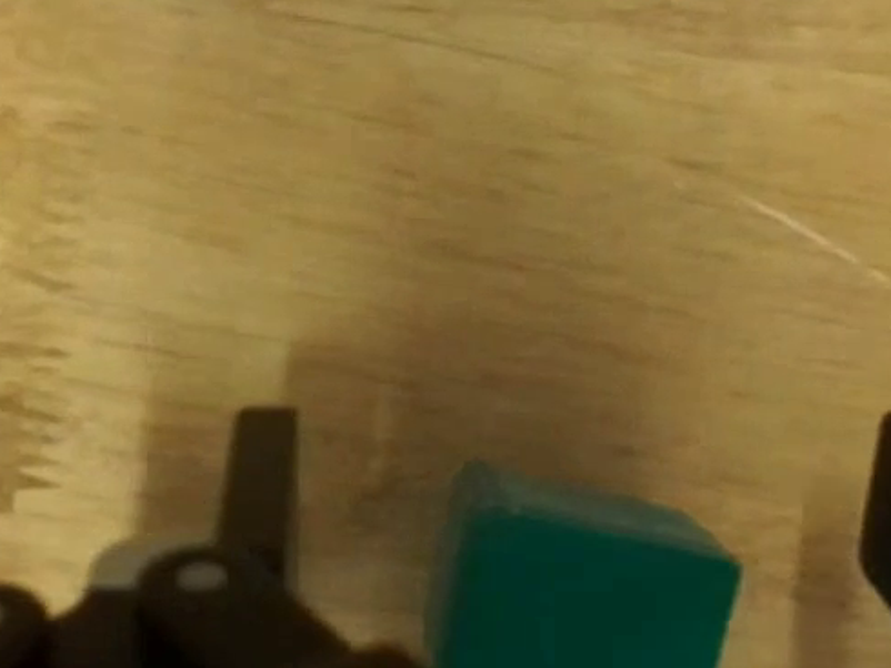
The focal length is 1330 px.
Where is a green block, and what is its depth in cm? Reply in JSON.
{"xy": [588, 608], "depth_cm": 16.1}
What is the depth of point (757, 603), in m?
0.192
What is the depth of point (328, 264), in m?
0.191
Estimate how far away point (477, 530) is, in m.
0.163
